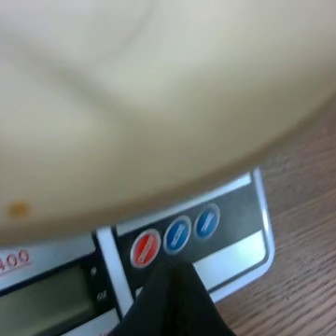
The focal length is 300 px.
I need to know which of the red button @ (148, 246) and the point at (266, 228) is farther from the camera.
point at (266, 228)

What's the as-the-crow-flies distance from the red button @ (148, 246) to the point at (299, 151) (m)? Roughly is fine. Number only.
0.11

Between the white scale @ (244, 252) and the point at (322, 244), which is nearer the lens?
white scale @ (244, 252)

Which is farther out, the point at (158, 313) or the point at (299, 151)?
point at (299, 151)

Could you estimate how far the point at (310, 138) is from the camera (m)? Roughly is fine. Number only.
0.18

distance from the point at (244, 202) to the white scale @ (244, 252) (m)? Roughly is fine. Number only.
0.02

